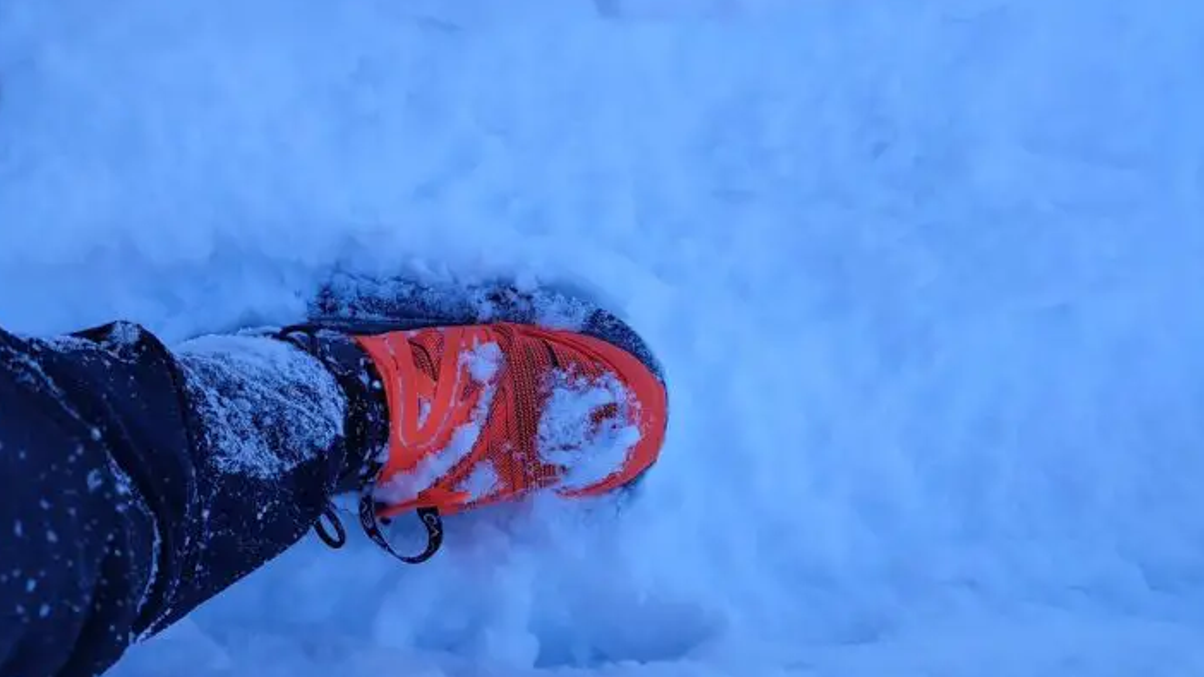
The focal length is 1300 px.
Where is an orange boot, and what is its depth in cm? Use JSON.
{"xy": [501, 410], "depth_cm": 71.5}
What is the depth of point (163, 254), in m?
0.705
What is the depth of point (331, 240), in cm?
72.5
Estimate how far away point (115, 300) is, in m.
0.712
